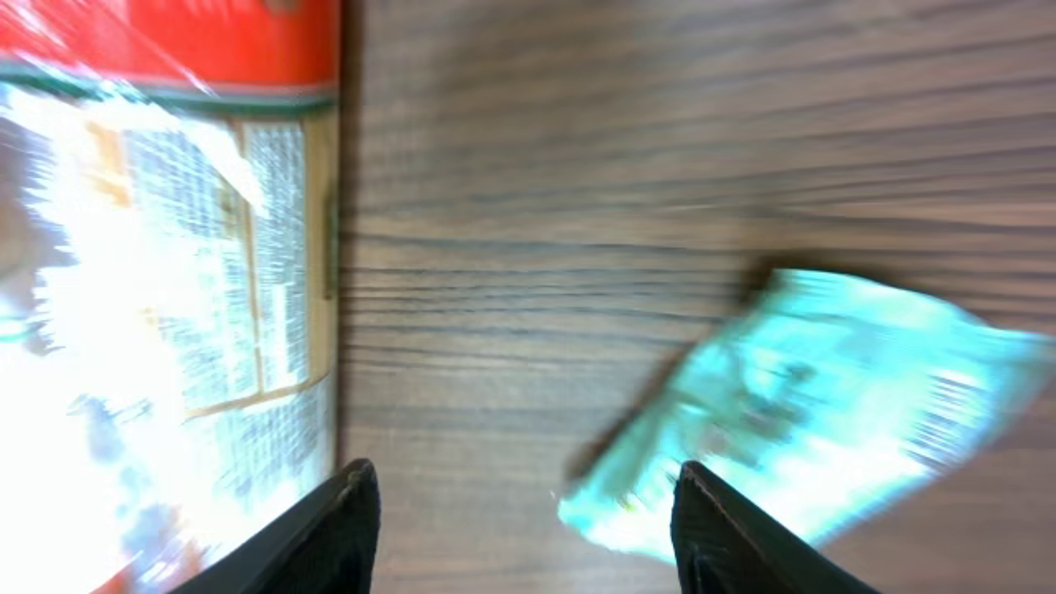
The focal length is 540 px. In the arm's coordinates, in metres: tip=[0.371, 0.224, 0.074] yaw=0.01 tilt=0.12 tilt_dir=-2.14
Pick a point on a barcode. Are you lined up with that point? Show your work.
Barcode: pixel (959, 403)
Where the gripper would land: (541, 278)
Error right in the image ≈ 0.120 m
Error up in the image ≈ -0.024 m
Image right, in the arm's axes = (cos(yaw), sin(yaw)) = (cos(0.01), sin(0.01)) = (1.000, 0.010)
Image up, in the arm's axes = (-sin(yaw), cos(yaw)) = (-0.010, 1.000)
Move = error right · image right + error up · image up = 0.120 · (1.000, 0.010) + (-0.024) · (-0.010, 1.000) = (0.120, -0.023) m
Goal = tip + move = (0.371, 0.224) + (0.120, -0.023) = (0.491, 0.201) m
Distance to move = √(0.120² + (-0.023)²) = 0.122 m
Lined up (within 0.02 m)? 0.122 ≥ 0.02, so no
